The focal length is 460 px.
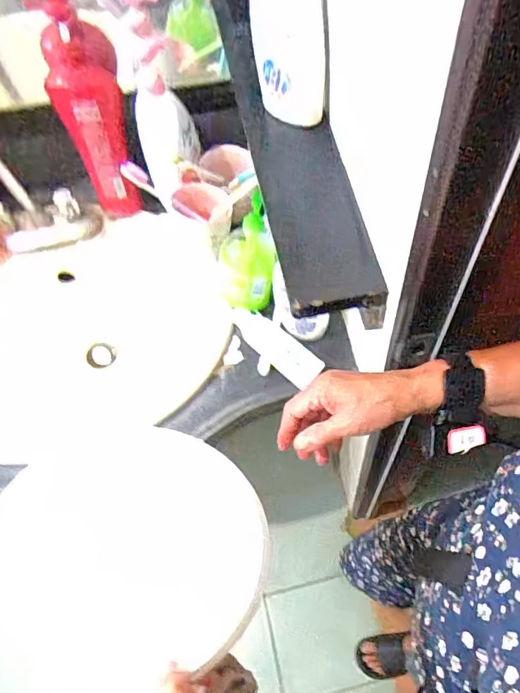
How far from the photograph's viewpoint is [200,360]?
1.021m

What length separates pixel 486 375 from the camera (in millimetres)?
380

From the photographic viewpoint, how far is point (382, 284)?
479 millimetres

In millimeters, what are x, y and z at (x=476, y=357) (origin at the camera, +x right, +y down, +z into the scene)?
(197, 14, 388)

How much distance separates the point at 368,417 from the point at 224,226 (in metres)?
0.502

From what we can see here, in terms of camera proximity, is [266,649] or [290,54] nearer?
[290,54]

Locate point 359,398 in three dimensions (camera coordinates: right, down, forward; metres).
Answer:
(0.094, 0.051, 0.399)

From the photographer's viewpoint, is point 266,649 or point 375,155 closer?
point 375,155

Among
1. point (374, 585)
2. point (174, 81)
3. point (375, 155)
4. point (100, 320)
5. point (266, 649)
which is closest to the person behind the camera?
point (375, 155)

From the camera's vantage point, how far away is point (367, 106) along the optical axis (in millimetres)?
532

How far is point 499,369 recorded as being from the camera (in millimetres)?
377

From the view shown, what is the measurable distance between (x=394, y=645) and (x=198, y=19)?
4.862 ft

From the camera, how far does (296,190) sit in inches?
22.34

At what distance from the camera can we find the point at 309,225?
54.0cm

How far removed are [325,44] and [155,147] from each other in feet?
1.159

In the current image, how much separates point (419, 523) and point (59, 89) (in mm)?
773

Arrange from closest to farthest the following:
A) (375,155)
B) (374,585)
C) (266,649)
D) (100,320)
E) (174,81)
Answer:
1. (375,155)
2. (374,585)
3. (174,81)
4. (100,320)
5. (266,649)

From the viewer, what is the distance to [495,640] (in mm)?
218

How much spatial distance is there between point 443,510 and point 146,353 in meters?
0.670

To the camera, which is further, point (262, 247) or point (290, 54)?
point (262, 247)

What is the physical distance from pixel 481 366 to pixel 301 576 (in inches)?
43.65

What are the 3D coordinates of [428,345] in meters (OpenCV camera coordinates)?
(0.187, 0.005, 0.480)

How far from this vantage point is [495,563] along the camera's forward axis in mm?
258
